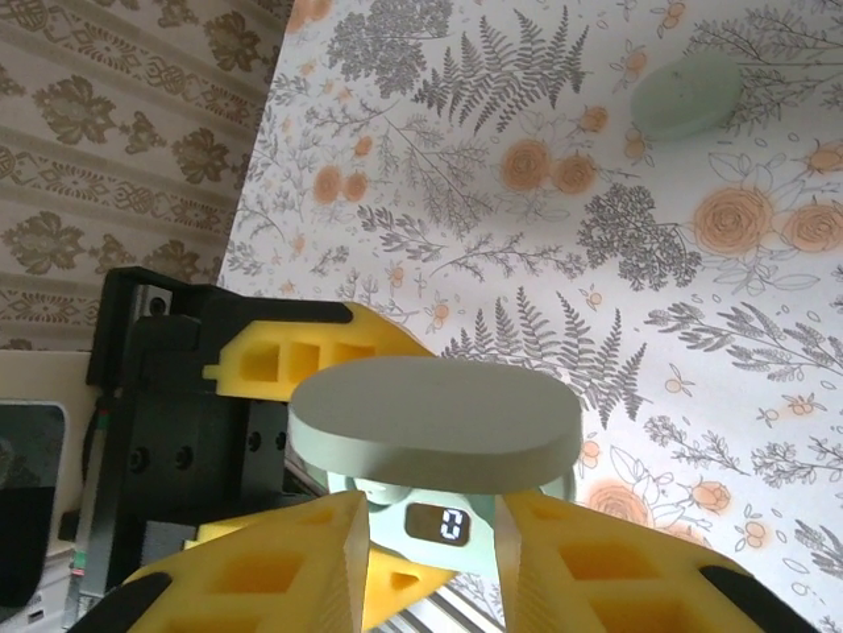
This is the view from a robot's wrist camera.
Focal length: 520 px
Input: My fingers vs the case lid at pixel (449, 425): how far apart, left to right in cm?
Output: Right by 0.3 cm.
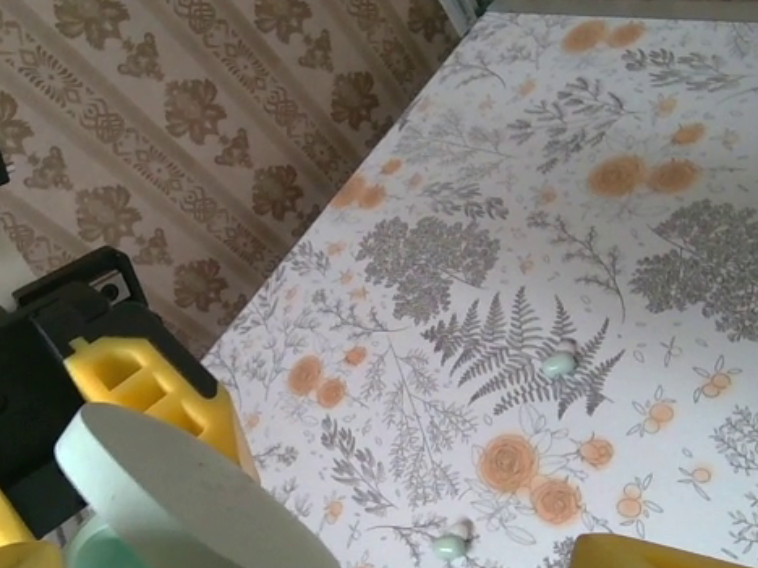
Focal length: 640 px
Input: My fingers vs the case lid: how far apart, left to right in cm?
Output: Left by 1.8 cm.
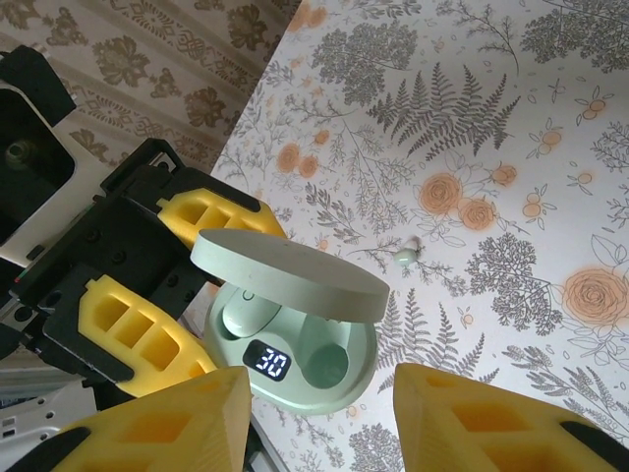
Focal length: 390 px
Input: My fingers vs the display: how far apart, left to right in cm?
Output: Left by 1.8 cm.
